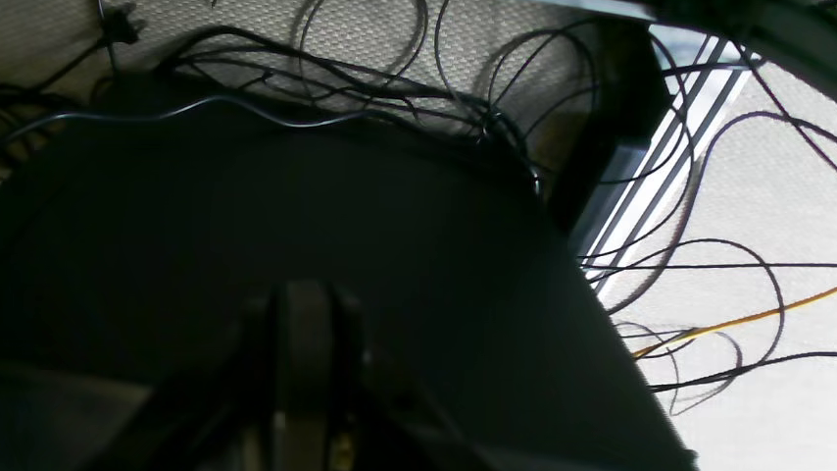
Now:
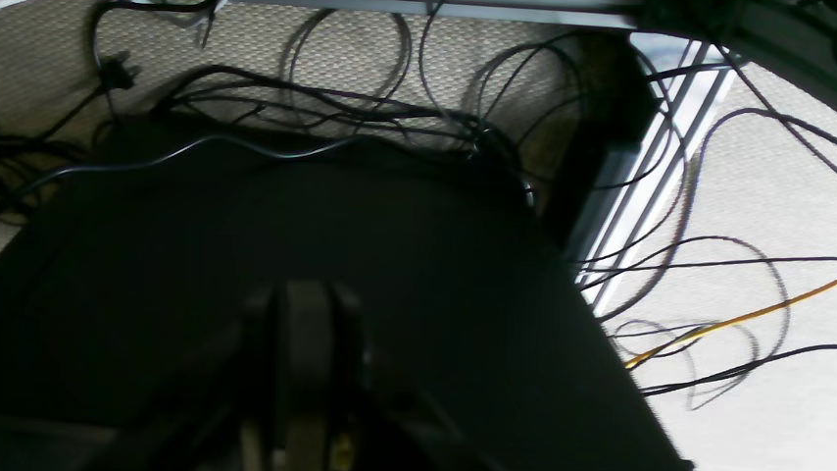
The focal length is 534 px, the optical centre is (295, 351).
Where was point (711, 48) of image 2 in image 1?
[727, 46]
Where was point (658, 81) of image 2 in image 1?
[672, 77]
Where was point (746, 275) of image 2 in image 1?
[739, 282]
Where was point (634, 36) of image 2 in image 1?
[653, 28]
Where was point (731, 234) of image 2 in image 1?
[730, 238]
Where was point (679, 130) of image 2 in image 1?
[689, 129]
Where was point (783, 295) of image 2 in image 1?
[779, 301]
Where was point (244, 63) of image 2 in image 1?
[254, 26]
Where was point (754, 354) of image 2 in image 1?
[739, 362]
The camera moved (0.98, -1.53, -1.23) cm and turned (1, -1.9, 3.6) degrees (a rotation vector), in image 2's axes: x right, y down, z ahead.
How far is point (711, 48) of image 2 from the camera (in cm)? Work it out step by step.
In image 1: (727, 46)
Lens distortion: small
Without the rotation = (727, 46) rotated by (-1, 1.9, -3.6) degrees = (732, 23)
Shift in y = 23 - 48 = -25 px
Pixels from centre = 23 - 351 = -328 px
Depth = (focal length * move down - pixels from centre * move ahead) / shift = (534 * (-1.53) - (-328) * (-1.23)) / (-25) = (-817.02 - 403.44) / (-25) = -1220.46 / (-25) = 48.8 cm
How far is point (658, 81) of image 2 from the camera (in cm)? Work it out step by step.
In image 1: (672, 77)
Lens distortion: small
Without the rotation = (672, 77) rotated by (-1, 1.9, -3.6) degrees = (677, 58)
Shift in y = 58 - 81 = -23 px
Pixels from centre = 58 - 351 = -293 px
Depth = (focal length * move down - pixels from centre * move ahead) / shift = (534 * (-1.53) - (-293) * (-1.23)) / (-23) = (-817.02 - 360.39) / (-23) = -1177.41 / (-23) = 51.2 cm
